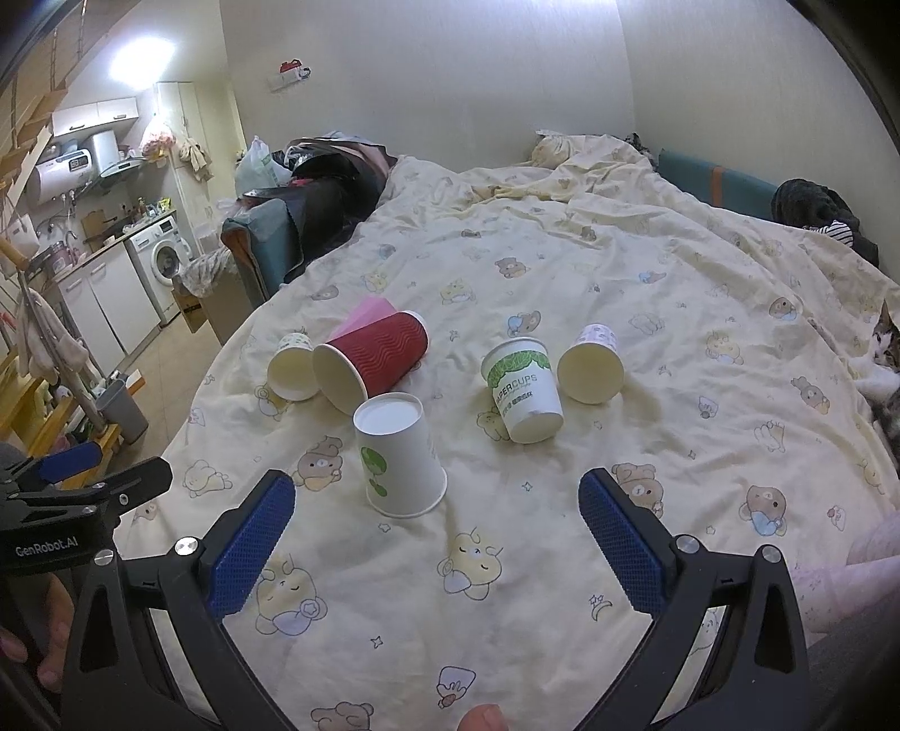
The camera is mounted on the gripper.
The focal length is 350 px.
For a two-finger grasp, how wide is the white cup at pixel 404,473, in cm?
5.5 centimeters
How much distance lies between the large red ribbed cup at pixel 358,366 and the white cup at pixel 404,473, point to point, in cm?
12.6 centimeters
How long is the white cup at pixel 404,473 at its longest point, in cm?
10.3 centimeters
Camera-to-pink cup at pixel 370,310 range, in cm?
43.6 centimeters
